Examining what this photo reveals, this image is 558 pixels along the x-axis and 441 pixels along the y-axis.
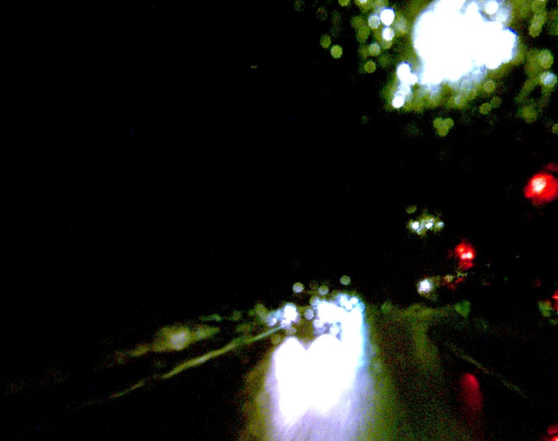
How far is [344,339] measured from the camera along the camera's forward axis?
16.5m

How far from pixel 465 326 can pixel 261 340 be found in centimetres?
795

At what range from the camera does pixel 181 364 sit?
37.5ft

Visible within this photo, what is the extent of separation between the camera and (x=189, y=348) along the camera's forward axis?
551 inches

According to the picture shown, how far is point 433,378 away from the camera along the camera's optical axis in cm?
793

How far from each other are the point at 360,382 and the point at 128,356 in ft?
18.1

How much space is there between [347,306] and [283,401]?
2759 cm

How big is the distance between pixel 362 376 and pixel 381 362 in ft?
5.74

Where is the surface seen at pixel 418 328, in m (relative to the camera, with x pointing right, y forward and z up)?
(5.92, 18.84, -4.52)

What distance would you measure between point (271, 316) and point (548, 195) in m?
15.7

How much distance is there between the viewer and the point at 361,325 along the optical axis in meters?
23.0

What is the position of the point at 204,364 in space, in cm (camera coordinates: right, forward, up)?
(-192, 1224, -373)

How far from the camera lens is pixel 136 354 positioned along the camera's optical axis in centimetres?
1108

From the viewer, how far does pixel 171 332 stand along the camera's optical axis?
13.5 m

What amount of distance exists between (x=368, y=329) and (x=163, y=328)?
10.1 meters

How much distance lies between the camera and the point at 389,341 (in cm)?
1422

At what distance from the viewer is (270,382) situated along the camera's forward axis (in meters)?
9.00

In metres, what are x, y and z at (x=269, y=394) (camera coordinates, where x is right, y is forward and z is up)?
(-0.18, 7.84, -2.98)
